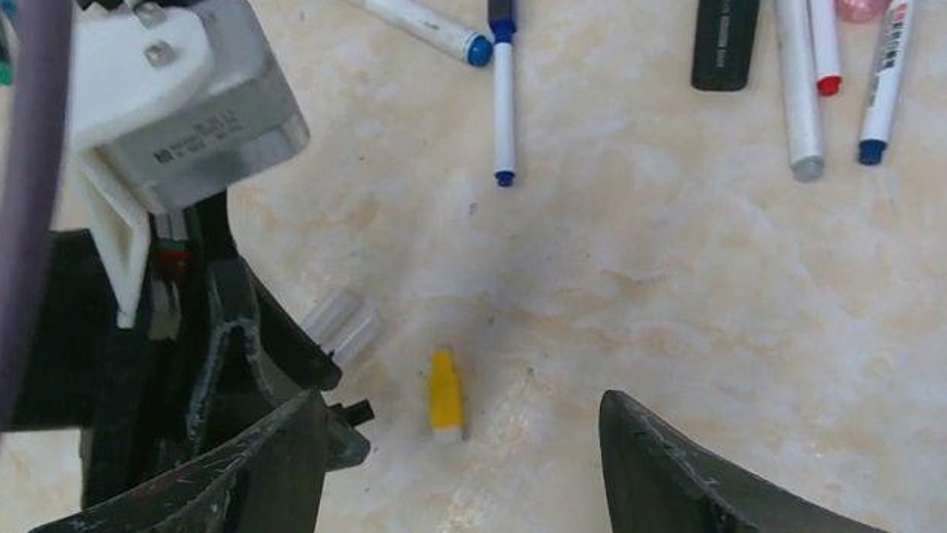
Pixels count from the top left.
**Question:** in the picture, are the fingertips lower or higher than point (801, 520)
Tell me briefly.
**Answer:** The fingertips are higher in the picture.

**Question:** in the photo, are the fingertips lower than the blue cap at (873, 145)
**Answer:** Yes.

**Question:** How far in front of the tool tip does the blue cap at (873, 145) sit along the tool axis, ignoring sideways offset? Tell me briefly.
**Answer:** The blue cap at (873, 145): 0.15 m.

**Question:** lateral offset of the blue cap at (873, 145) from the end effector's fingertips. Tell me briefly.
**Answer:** My estimate is 0.16 m to the right.

